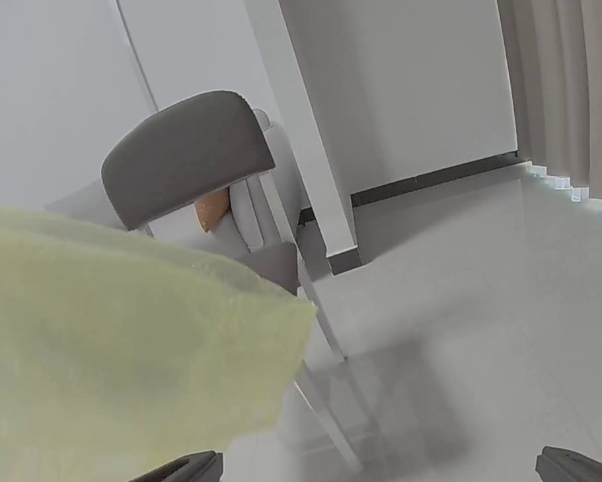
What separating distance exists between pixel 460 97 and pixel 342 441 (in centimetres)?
188.7

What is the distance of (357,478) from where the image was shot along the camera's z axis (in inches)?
25.12

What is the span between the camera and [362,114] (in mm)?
1885

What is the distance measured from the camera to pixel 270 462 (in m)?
0.77

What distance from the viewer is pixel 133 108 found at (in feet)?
6.69

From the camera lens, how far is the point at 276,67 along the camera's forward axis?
1.19 m

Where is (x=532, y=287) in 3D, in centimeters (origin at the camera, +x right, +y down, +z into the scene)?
(73.0, 13.6, 92.3)

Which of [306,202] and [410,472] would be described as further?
[306,202]

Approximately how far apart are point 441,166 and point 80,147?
7.591ft

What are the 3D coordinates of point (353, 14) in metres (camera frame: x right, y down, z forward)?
(0.229, -1.227, 1.683)

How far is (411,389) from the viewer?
0.79 metres

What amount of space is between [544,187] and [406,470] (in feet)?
5.22

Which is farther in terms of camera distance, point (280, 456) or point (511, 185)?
point (511, 185)

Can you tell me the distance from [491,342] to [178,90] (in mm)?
2082

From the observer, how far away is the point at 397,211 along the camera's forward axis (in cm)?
184.8

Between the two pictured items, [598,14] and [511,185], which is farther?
[511,185]

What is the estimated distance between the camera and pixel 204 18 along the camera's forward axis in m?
1.80

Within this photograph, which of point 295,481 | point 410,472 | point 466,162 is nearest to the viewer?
point 410,472

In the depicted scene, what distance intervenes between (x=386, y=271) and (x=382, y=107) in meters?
1.02

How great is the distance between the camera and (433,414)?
698 millimetres

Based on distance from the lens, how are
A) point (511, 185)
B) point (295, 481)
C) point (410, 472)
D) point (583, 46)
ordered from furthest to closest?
point (511, 185), point (583, 46), point (295, 481), point (410, 472)

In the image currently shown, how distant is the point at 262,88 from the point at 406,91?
811 millimetres

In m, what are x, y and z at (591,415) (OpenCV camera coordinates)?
(0.601, 0.361, 0.494)
